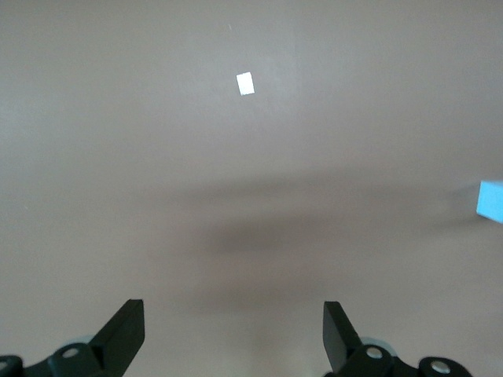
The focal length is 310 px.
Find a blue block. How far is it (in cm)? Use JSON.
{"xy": [490, 199], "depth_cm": 53.1}
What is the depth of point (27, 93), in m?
0.523
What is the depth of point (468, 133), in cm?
52.4
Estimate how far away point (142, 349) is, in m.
0.650
